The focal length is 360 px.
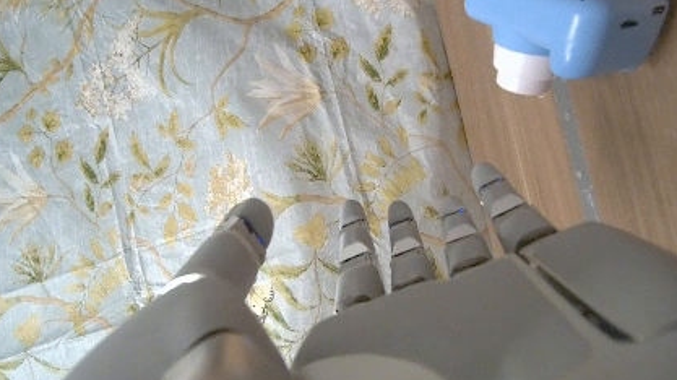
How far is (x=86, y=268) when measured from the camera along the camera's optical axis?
528mm

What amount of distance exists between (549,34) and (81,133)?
2.018 feet

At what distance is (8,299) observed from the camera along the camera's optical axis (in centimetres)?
54.2

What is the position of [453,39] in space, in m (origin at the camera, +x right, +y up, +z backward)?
(0.145, 0.172, -0.445)

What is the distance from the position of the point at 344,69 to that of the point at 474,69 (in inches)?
7.02

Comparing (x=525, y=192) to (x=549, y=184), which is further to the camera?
(x=525, y=192)

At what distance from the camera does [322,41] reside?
50.6 cm

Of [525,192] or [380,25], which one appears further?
[380,25]

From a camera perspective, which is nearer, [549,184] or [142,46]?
[549,184]

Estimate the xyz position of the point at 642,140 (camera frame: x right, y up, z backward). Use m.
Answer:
(0.153, 0.023, -0.171)

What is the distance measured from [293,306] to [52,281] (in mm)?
354

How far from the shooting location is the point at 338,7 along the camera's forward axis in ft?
1.669

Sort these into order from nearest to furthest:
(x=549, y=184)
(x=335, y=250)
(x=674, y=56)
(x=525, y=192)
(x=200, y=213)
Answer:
(x=674, y=56) < (x=549, y=184) < (x=525, y=192) < (x=335, y=250) < (x=200, y=213)

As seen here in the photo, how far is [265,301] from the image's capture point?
456 millimetres

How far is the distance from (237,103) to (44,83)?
0.314 meters

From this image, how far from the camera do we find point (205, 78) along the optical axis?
51.0 centimetres

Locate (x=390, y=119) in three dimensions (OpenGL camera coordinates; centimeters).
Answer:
(7.1, 8.6, -48.0)

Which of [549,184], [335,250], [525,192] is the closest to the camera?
[549,184]

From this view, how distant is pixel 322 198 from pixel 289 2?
0.265 metres

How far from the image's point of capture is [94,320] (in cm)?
51.6

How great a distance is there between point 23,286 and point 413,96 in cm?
59.6

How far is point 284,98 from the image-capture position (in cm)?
49.1

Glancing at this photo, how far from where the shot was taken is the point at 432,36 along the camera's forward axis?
49.2 cm
